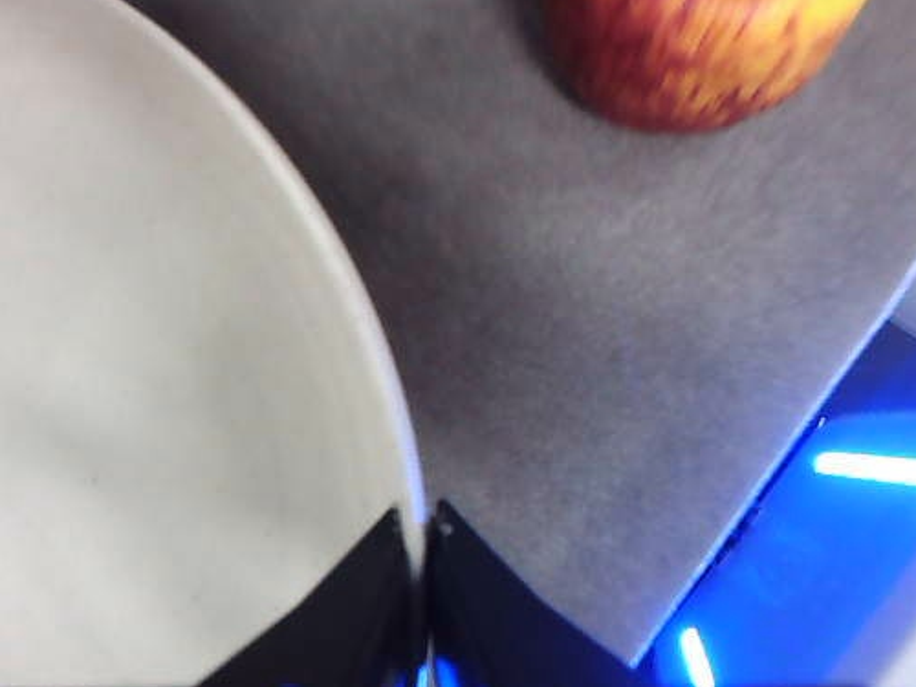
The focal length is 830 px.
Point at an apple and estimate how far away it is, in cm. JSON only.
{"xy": [709, 13], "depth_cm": 16.2}
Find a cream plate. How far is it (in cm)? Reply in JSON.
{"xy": [59, 381], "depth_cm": 18.2}
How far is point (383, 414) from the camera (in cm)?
13.8
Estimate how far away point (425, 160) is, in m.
0.229
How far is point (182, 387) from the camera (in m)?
0.167
